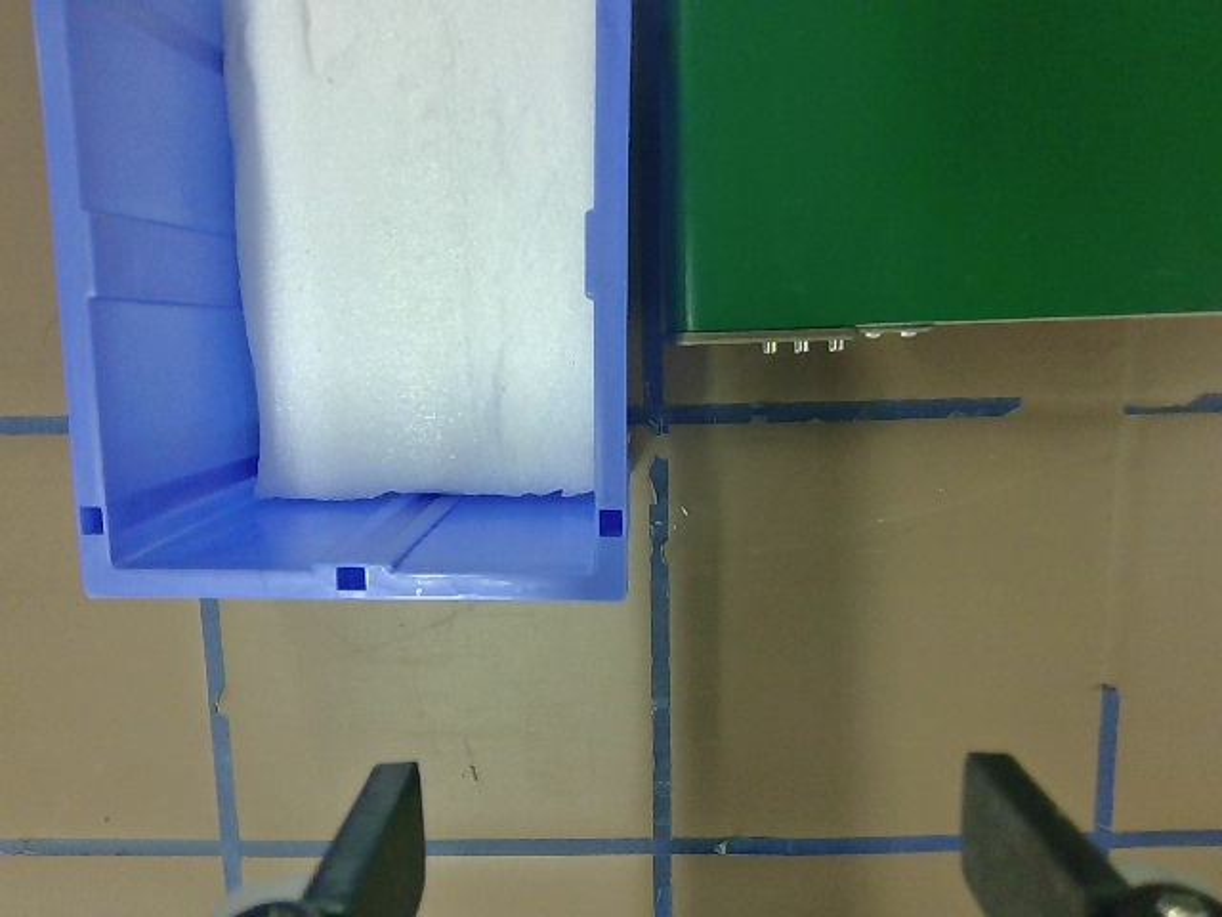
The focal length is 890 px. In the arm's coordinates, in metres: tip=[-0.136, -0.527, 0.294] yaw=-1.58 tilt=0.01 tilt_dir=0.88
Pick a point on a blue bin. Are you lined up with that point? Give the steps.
Blue bin: pixel (176, 524)
Spot straight below the gripper: (650, 511)
Gap right in the picture ~ -0.198 m
Gap up in the picture ~ 0.014 m
Picture right, in the arm's axes = (cos(yaw), sin(yaw)) = (cos(-1.58), sin(-1.58)) = (-0.009, -1.000)
Picture up, in the arm's axes = (-sin(yaw), cos(yaw)) = (1.000, -0.009)
Move = gap right * picture right + gap up * picture up = -0.198 * (-0.009, -1.000) + 0.014 * (1.000, -0.009) = (0.016, 0.198) m
Goal = tip + move = (-0.136, -0.527) + (0.016, 0.198) = (-0.120, -0.329) m
Distance to move = sqrt(0.016**2 + 0.198**2) = 0.199 m
Lined up (within 0.02 m)? 0.199 >= 0.02, so no
